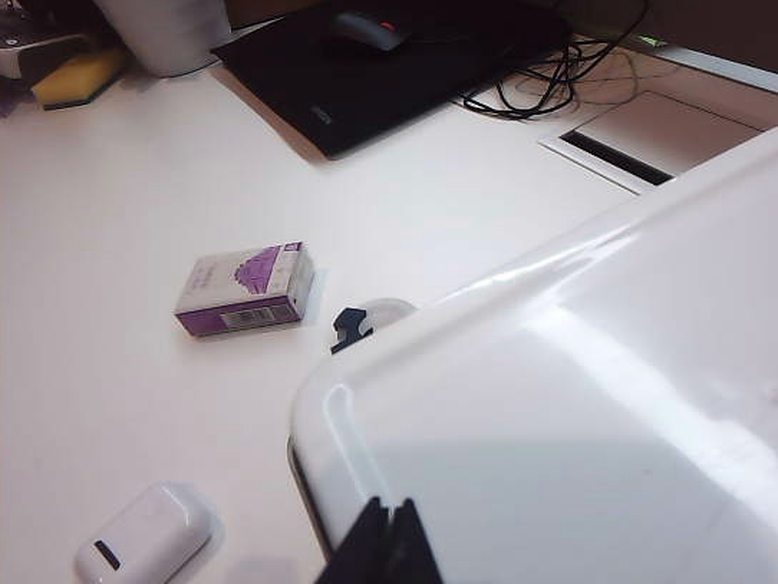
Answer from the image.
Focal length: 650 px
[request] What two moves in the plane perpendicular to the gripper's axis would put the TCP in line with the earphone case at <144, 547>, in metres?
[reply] 0.131 m left and 0.174 m down.
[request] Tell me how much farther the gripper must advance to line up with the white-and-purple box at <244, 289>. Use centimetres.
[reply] 27.8 cm.
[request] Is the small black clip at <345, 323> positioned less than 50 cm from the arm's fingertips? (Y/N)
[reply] Y.
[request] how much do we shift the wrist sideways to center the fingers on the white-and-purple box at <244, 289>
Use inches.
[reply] 5.0 in left.
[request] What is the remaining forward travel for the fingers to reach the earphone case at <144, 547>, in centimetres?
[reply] 11.8 cm.
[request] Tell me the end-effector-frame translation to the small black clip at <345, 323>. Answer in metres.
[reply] 0.060 m left, 0.141 m down and 0.243 m forward.
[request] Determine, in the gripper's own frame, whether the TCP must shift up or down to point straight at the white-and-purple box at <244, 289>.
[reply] Down.
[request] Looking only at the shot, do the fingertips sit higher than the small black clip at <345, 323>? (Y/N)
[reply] N.
